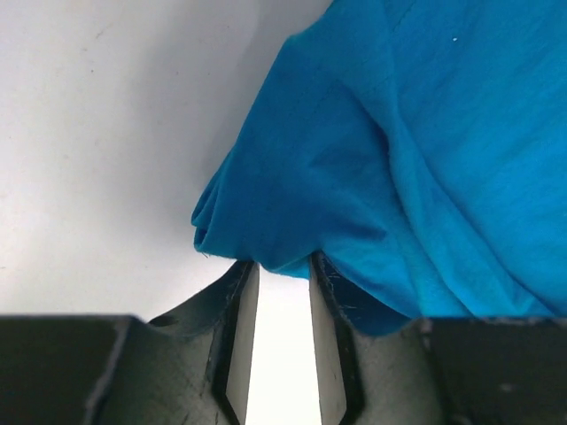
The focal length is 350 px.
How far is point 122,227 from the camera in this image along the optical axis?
0.144 m

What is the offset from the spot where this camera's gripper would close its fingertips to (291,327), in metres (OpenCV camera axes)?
(0.004, 0.040, 0.029)

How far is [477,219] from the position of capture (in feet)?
0.473

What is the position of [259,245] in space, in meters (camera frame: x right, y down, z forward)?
(-0.011, 0.012, 0.136)

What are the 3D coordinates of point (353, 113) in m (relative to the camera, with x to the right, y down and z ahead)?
(0.022, -0.034, 0.115)

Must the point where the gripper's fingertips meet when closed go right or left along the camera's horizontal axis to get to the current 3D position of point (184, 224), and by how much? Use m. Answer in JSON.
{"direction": "left", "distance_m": 0.040}

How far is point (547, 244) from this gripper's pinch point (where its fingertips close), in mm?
119

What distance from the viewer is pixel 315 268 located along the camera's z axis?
119 mm

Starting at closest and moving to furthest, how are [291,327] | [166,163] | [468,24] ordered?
1. [468,24]
2. [166,163]
3. [291,327]

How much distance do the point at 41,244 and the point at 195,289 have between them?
0.068 metres

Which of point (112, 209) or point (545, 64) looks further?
point (112, 209)

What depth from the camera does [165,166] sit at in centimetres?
13.0

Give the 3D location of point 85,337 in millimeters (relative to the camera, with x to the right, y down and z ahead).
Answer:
(-20, 12, 33)

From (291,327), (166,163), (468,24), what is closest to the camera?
(468,24)

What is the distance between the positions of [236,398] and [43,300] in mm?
130

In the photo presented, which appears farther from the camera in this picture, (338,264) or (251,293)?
(338,264)

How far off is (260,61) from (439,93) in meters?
0.061

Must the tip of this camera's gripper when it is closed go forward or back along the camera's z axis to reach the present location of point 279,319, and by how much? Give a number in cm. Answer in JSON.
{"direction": "forward", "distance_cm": 2.5}

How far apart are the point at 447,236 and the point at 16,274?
187 mm

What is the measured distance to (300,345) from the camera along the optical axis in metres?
0.186

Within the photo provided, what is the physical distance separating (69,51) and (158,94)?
1.13 inches

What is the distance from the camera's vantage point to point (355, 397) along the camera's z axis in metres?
0.063

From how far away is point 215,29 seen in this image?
0.108 meters

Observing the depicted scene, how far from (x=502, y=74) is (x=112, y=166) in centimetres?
14.2

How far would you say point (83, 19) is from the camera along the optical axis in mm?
105

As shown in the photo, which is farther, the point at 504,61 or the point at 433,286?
the point at 433,286

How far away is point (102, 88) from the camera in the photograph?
4.54 inches
